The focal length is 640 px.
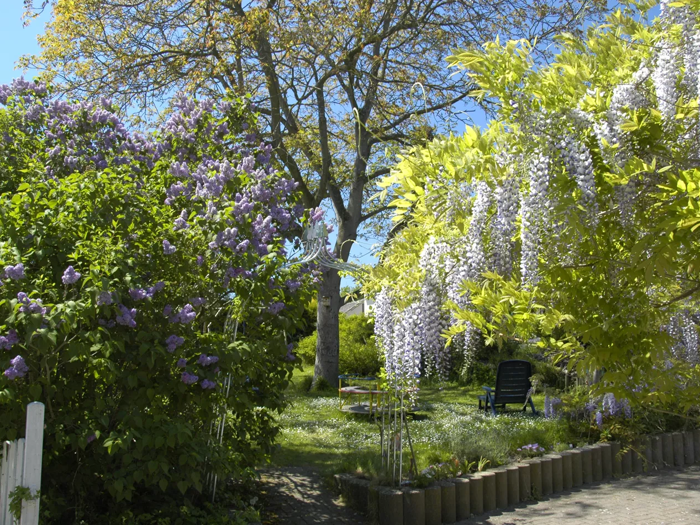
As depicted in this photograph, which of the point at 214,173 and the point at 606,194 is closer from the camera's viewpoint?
the point at 606,194

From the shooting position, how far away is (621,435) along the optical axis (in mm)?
6396

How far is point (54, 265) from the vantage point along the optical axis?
3.30 m

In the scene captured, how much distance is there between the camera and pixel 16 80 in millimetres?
4814

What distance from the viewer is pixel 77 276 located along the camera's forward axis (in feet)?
9.72

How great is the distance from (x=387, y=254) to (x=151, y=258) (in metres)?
1.37

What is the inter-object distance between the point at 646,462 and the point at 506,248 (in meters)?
4.42

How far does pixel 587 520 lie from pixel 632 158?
11.3 ft

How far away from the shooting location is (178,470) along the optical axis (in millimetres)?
3414

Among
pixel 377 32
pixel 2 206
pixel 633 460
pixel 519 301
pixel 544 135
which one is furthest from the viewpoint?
pixel 377 32

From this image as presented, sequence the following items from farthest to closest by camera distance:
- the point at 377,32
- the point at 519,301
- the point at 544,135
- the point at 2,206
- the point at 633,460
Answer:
the point at 377,32, the point at 633,460, the point at 2,206, the point at 519,301, the point at 544,135

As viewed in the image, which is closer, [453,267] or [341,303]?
[453,267]

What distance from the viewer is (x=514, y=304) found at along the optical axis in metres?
2.95

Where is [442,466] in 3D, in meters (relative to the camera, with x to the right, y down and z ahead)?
(0.74, 1.62, 5.05)

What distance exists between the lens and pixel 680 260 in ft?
9.04

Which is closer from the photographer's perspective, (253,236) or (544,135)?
(544,135)

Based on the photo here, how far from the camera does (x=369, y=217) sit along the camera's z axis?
1250 cm

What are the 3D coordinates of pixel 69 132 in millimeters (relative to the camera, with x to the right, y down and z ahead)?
(-2097, -974, 4780)

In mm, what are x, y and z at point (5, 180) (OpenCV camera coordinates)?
(-2409, -574, 4465)

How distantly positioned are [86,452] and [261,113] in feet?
27.1

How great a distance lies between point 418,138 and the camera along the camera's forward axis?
1073cm

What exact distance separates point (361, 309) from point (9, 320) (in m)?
21.2

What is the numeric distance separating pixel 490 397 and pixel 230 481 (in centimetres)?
486
